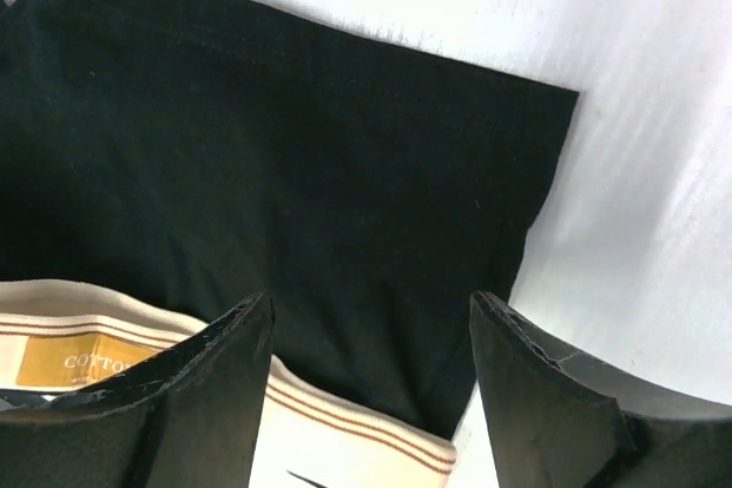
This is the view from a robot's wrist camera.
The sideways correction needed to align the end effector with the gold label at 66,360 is 12 cm to the left.
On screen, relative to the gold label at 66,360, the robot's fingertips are higher.
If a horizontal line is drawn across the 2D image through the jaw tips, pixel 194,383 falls below it.
